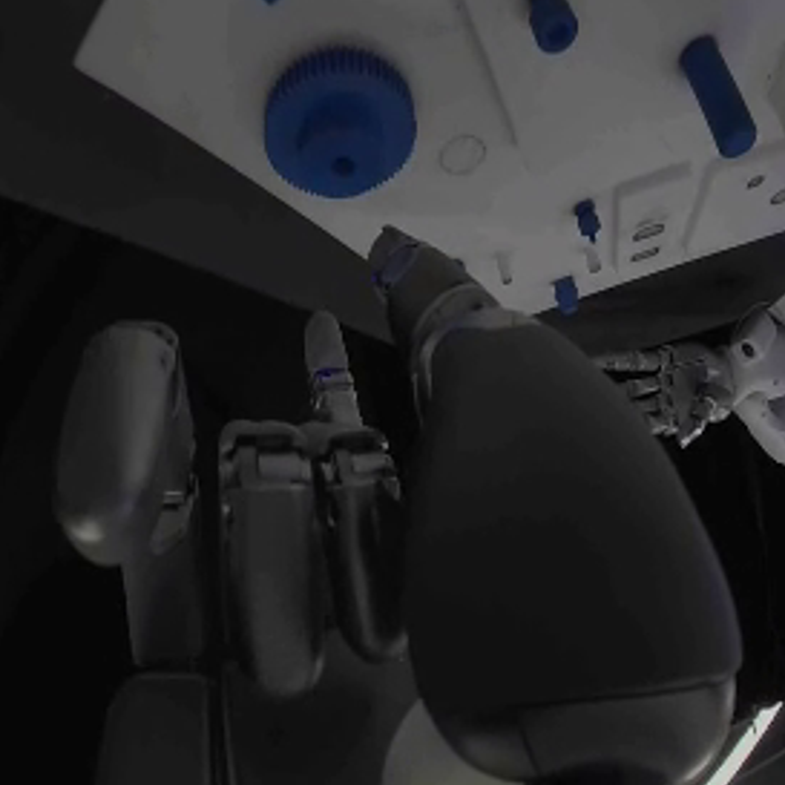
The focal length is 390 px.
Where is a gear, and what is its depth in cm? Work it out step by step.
Pixel: (337, 119)
Opposite edges: (339, 47), (339, 196)
Size in pixels = 196 − 47 = 149 px
Physical size ≈ 5.1 cm
Distance from the camera = focal length × physical size / size in pixels = 390 × 5.1 / 149 = 13.3 cm
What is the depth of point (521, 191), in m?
0.207
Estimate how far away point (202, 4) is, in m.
0.087
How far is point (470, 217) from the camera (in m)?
0.223
